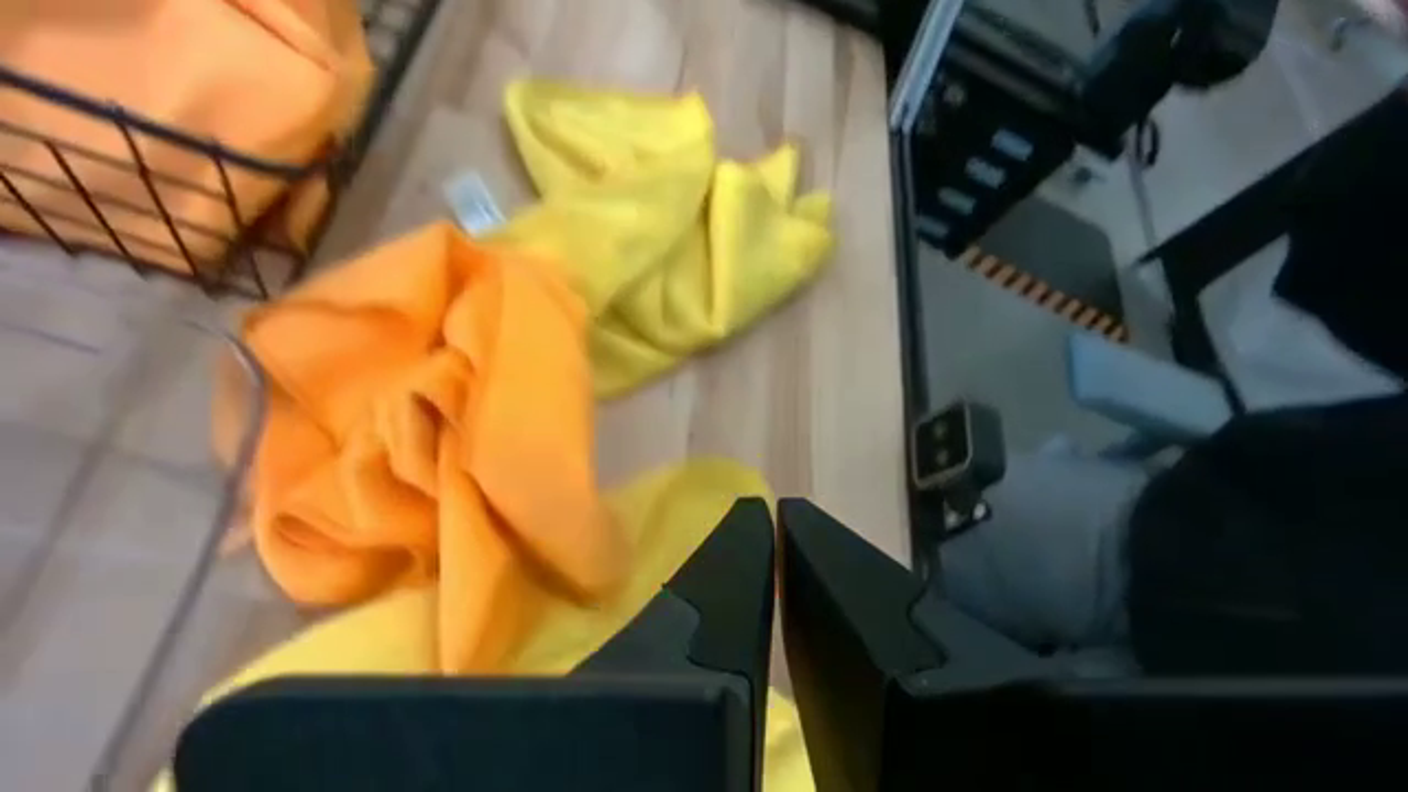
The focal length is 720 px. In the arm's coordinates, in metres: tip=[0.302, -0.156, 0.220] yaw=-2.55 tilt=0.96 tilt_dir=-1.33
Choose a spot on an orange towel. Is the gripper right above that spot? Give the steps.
Orange towel: at (423, 480)
Going straight down, the gripper lands at: (490, 702)
Error right in the image ≈ -0.045 m
Error up in the image ≈ 0.066 m
Image right, in the arm's axes = (cos(yaw), sin(yaw)) = (cos(-2.55), sin(-2.55)) = (-0.830, -0.558)
Image up, in the arm's axes = (-sin(yaw), cos(yaw)) = (0.558, -0.830)
Move = error right * image right + error up * image up = -0.045 * (-0.830, -0.558) + 0.066 * (0.558, -0.830) = (0.074, -0.030) m
Target = tip + move = (0.302, -0.156) + (0.074, -0.030) = (0.376, -0.186) m
Distance to move = sqrt(0.074^2 + (-0.030)^2) = 0.080 m
Lined up (within 0.02 m)? 0.080 >= 0.02, so no
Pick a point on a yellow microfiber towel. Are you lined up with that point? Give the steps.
Yellow microfiber towel: at (683, 232)
Going straight down, the gripper lands at: (490, 702)
Error right in the image ≈ 0.062 m
Error up in the image ≈ 0.247 m
Image right, in the arm's axes = (cos(yaw), sin(yaw)) = (cos(-2.55), sin(-2.55)) = (-0.830, -0.558)
Image up, in the arm's axes = (-sin(yaw), cos(yaw)) = (0.558, -0.830)
Move = error right * image right + error up * image up = 0.062 * (-0.830, -0.558) + 0.247 * (0.558, -0.830) = (0.086, -0.240) m
Target = tip + move = (0.302, -0.156) + (0.086, -0.240) = (0.388, -0.396) m
Distance to move = sqrt(0.086^2 + (-0.240)^2) = 0.255 m
Lined up (within 0.02 m)? 0.255 >= 0.02, so no
